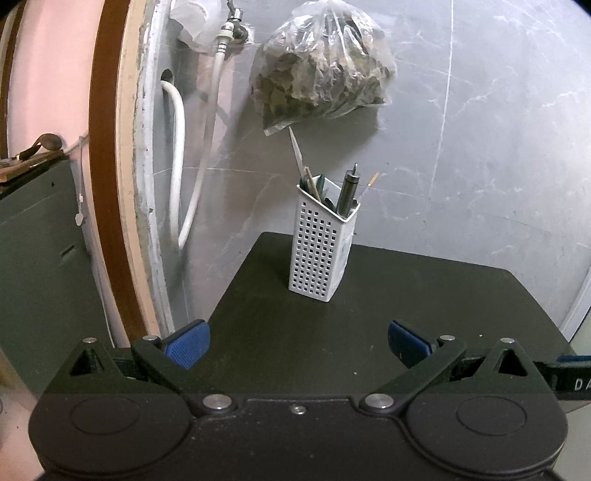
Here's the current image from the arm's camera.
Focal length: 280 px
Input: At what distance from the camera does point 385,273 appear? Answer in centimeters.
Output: 53.1
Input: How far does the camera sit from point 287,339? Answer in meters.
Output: 0.346
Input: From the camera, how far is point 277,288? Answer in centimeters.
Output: 45.0
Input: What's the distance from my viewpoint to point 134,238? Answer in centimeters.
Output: 54.6
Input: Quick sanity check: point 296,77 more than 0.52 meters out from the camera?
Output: No.
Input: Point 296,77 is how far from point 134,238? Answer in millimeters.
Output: 471
